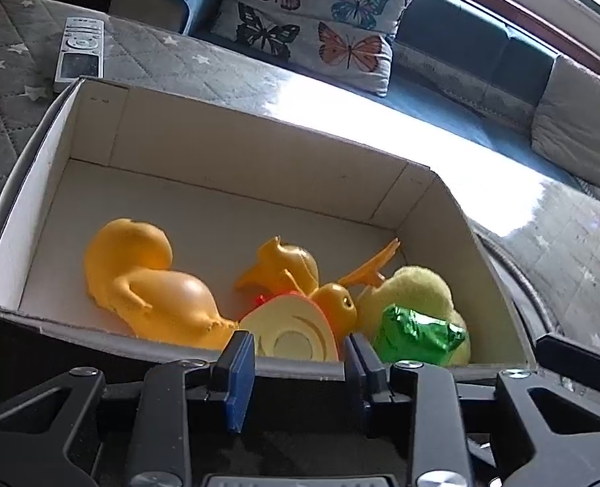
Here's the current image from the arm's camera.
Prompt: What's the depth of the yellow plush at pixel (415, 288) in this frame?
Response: 28.0 cm

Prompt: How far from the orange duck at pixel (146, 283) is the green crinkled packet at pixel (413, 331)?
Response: 13.3 cm

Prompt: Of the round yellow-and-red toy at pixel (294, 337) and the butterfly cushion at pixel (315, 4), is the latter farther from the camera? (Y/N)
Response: Y

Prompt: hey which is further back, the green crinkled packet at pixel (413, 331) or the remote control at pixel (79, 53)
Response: the remote control

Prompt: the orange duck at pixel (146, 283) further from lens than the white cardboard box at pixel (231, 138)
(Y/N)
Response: N

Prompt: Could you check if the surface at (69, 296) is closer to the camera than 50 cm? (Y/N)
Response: Y

